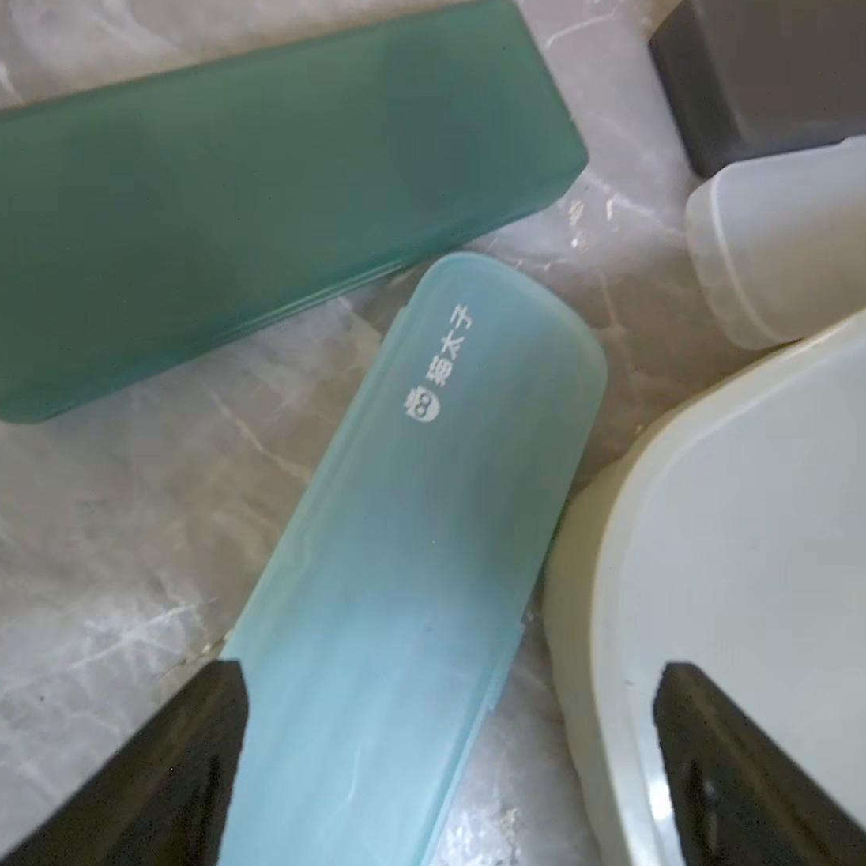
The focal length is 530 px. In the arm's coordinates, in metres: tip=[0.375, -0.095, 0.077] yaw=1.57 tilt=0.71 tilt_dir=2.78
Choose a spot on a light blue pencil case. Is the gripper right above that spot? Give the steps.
Light blue pencil case: pixel (419, 547)
Where the gripper would land: (385, 629)
Gap right in the image ~ 0.009 m
Gap up in the image ~ 0.020 m
Image right, in the arm's axes = (cos(yaw), sin(yaw)) = (cos(1.57), sin(1.57)) = (0.001, 1.000)
Image up, in the arm's axes = (-sin(yaw), cos(yaw)) = (-1.000, 0.001)
Move = gap right * image right + gap up * image up = 0.009 * (0.001, 1.000) + 0.020 * (-1.000, 0.001) = (-0.020, 0.009) m
Target = tip + move = (0.375, -0.095) + (-0.020, 0.009) = (0.355, -0.086) m
Distance to move = sqrt((-0.020)**2 + 0.009**2) = 0.022 m
Lined up (within 0.02 m)? 0.022 >= 0.02, so no
